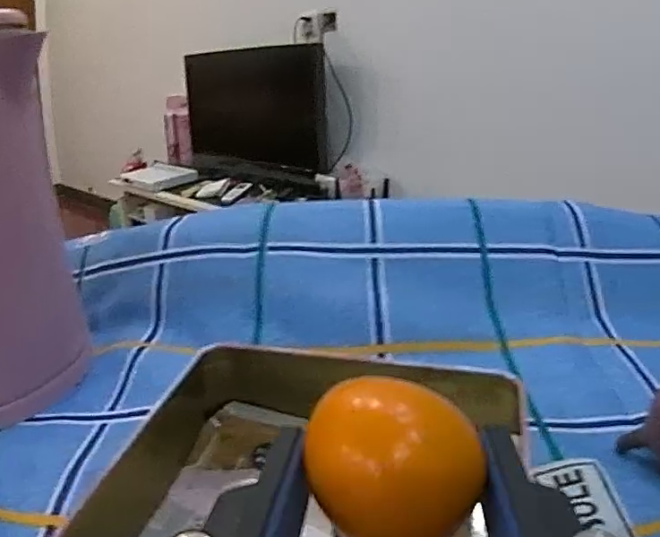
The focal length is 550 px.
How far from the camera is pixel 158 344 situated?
13.83 inches

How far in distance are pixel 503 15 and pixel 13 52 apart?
1409mm

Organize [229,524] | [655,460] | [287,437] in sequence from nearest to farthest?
[229,524] < [287,437] < [655,460]

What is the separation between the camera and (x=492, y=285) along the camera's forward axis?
36.6cm

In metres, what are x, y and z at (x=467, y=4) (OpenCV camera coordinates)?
(0.374, -0.770, 1.415)

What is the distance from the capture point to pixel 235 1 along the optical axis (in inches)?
81.43

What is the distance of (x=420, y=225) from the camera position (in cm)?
39.6

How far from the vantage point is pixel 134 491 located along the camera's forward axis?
197 mm

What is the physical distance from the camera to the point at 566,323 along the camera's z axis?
34.5cm

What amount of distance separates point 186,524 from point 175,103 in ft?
8.08

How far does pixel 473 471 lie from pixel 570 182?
1440 millimetres

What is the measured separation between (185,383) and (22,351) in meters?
0.12

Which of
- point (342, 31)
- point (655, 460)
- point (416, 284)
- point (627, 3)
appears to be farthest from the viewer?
point (342, 31)

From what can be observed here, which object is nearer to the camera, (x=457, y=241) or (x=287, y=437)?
(x=287, y=437)

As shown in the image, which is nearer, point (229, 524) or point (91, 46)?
point (229, 524)

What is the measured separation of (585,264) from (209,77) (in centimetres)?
198.3

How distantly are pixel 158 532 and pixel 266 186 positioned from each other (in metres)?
1.81

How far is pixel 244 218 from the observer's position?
1.356 feet

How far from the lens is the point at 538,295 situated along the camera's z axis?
36.1 centimetres

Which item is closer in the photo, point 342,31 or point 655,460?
point 655,460

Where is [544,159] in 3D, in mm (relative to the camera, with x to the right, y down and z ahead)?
(583, -308, 1402)

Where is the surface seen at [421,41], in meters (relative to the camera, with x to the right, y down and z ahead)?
(0.264, -0.698, 1.561)

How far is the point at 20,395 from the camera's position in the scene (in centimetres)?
28.2
